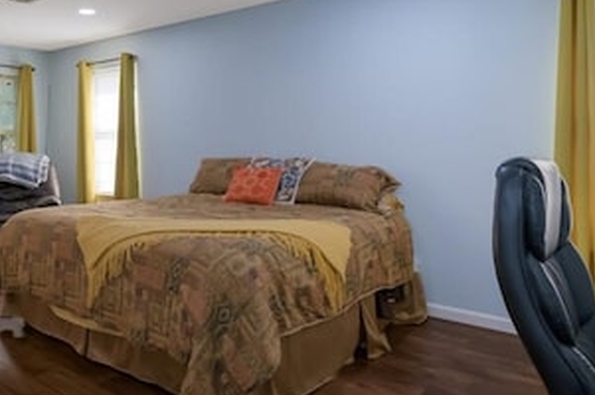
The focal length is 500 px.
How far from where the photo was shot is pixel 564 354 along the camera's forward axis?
123 cm

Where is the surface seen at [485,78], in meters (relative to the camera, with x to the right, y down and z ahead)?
(1.14, -0.78, 3.46)

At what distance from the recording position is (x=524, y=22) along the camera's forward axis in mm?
3328

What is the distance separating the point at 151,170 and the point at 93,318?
9.17ft

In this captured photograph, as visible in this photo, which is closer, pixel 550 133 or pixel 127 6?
pixel 550 133

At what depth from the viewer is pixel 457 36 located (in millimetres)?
3501

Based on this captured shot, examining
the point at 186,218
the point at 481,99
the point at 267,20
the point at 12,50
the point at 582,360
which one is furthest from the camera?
the point at 12,50

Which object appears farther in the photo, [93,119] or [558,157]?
[93,119]

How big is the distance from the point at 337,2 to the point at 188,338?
2.85 meters

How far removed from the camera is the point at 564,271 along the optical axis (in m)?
1.48

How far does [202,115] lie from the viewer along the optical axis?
4637 mm

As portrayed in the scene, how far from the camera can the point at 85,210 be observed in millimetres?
3056

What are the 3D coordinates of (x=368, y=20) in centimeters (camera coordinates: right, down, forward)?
(48, -132, 377)

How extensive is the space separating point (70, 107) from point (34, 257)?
352cm

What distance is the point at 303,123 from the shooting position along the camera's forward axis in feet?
13.4

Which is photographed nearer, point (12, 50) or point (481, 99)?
point (481, 99)

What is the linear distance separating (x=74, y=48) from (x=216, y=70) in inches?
90.3

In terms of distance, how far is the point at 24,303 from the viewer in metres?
2.92

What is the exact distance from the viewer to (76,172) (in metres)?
5.55

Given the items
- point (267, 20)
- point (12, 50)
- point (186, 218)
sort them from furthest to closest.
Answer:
point (12, 50), point (267, 20), point (186, 218)

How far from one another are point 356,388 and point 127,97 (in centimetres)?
362

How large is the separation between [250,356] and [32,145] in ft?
15.7

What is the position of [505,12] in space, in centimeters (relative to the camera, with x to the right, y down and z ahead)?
(124, -117, 337)
